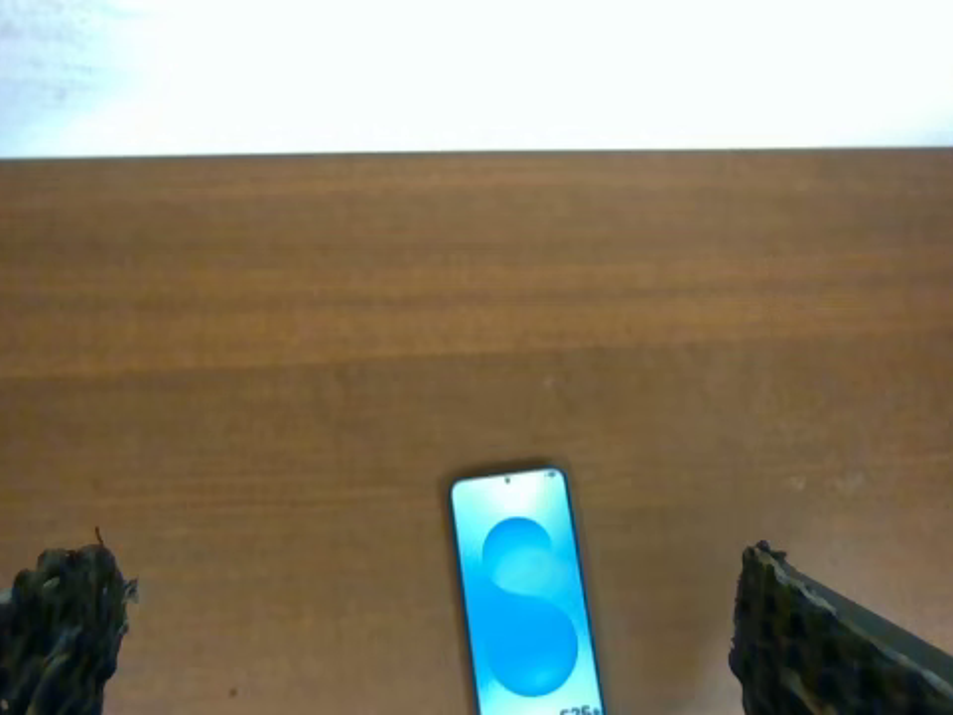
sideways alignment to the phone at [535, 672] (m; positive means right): 0.06
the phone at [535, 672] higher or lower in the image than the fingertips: lower
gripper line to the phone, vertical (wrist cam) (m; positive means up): -0.26
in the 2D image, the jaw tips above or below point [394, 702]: above
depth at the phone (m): 0.38
